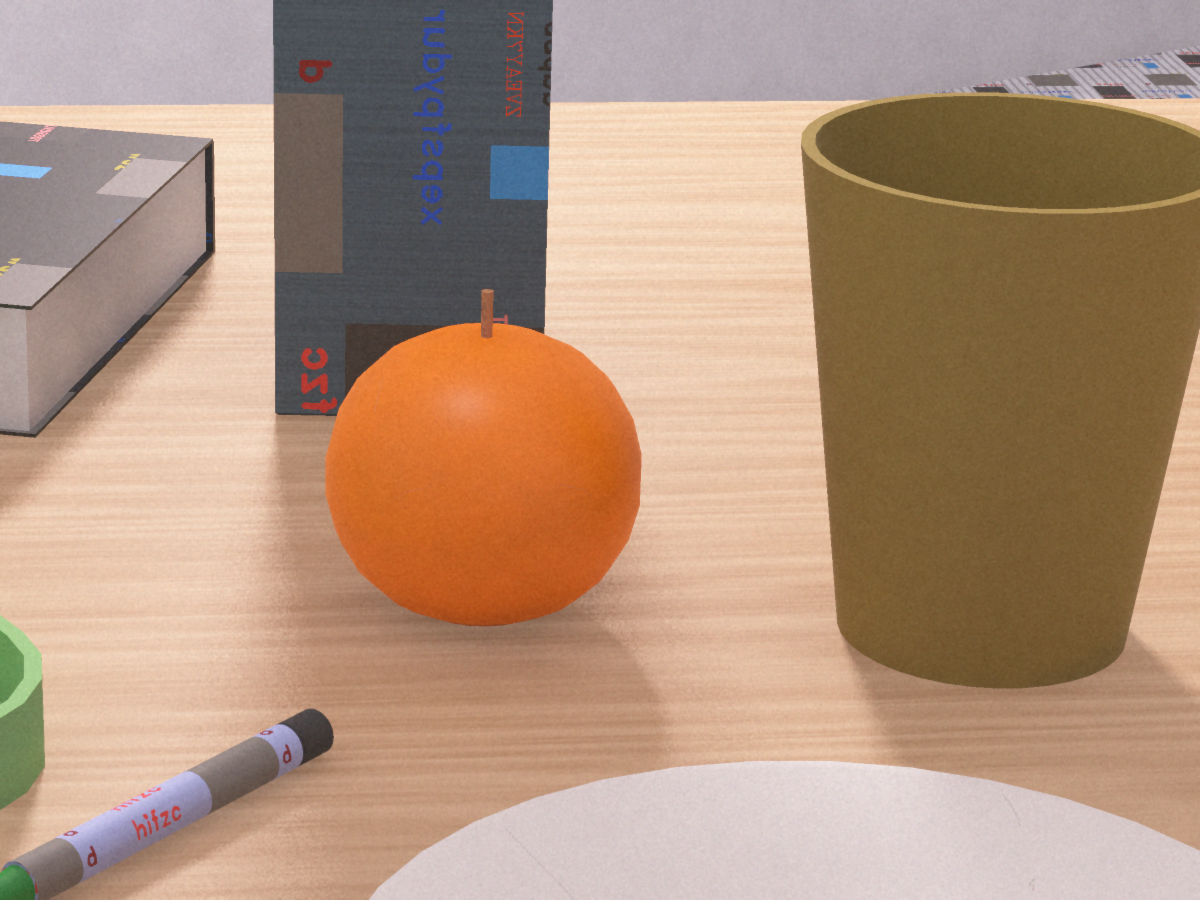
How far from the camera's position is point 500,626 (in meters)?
0.729

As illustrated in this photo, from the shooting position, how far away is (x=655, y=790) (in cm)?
61.8

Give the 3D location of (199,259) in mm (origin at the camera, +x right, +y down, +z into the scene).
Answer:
(-114, -54, 957)

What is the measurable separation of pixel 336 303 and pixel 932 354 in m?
0.208

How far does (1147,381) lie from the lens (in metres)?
0.683

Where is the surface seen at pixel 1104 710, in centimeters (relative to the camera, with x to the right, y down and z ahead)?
(10.5, 5.4, 69.9)

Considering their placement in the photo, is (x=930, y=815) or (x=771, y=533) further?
(x=771, y=533)

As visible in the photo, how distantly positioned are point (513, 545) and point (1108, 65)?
398.4 centimetres

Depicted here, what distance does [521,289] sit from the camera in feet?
2.737

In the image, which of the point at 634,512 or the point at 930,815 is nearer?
the point at 930,815

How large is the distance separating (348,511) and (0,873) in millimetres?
135

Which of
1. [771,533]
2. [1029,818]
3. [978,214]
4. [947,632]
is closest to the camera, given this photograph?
[1029,818]

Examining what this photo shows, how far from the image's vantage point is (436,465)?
694 millimetres

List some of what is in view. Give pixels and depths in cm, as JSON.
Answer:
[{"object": "cup", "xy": [998, 371], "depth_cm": 67.2}]

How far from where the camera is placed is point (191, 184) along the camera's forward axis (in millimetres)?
945

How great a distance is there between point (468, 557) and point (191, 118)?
0.435 meters

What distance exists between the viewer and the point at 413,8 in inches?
31.81

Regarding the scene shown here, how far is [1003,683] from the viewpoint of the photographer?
2.318ft
